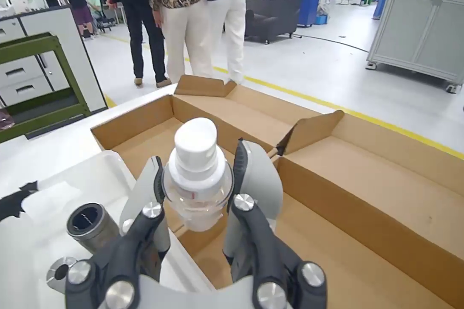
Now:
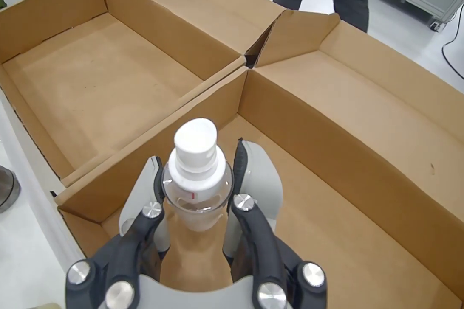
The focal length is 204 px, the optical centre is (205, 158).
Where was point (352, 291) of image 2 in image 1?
out of view
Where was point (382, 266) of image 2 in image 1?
[407, 304]
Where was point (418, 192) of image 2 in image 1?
[416, 236]
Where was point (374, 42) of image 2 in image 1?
[373, 125]
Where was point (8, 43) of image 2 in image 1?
[111, 138]
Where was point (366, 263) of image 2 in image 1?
[393, 302]
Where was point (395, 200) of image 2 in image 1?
[404, 245]
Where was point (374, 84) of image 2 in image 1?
[381, 157]
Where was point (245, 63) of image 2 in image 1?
[277, 152]
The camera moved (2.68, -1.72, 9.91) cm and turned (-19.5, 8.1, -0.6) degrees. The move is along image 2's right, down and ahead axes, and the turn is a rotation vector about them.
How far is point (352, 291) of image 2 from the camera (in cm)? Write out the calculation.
Match in image 1: out of view, so can't triangulate
Depth by eye ≈ 17.2 cm
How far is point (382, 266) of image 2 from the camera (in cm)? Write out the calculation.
Match in image 1: (407, 304)
Lens distortion: too large to triangulate
Depth by eye ≈ 18.1 cm
